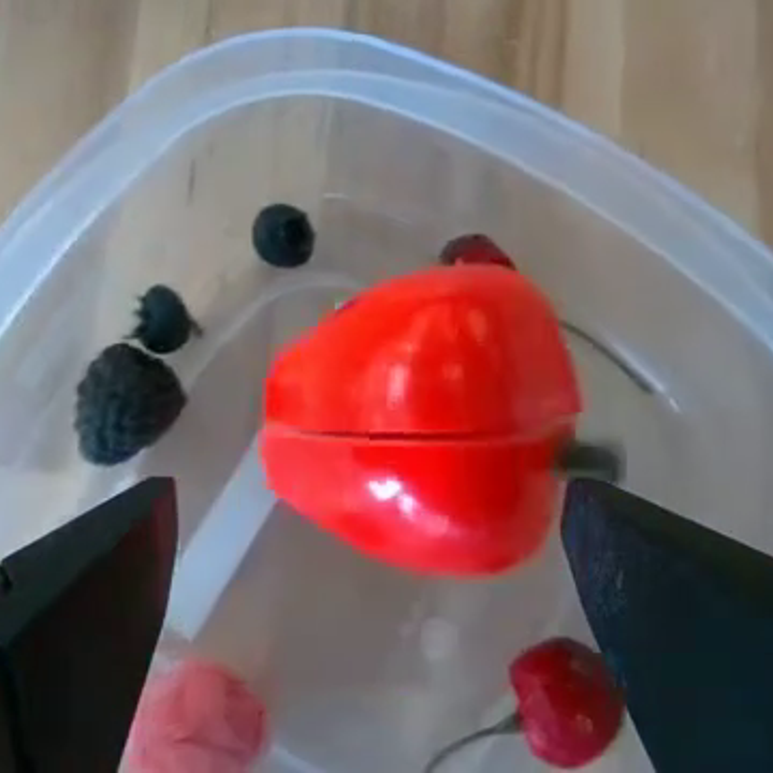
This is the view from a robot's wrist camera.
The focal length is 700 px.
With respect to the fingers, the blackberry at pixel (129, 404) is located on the left.
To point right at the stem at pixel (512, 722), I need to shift 3.2 cm right and 6.8 cm down.
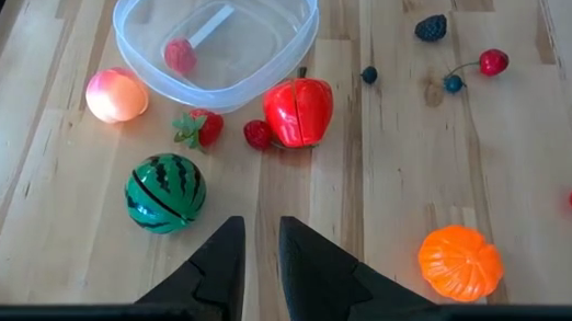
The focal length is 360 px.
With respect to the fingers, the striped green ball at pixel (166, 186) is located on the left.
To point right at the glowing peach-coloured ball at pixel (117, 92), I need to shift 11.4 cm left and 1.6 cm up.
